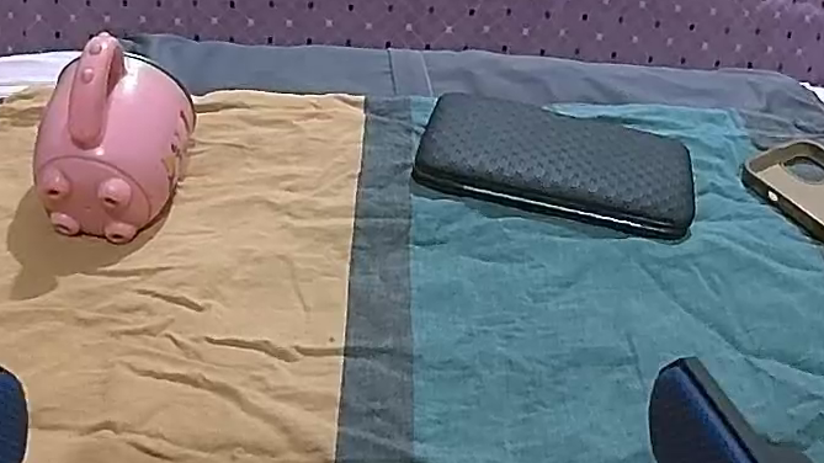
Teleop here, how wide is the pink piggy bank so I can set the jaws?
0.073 metres
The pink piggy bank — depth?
0.338 metres
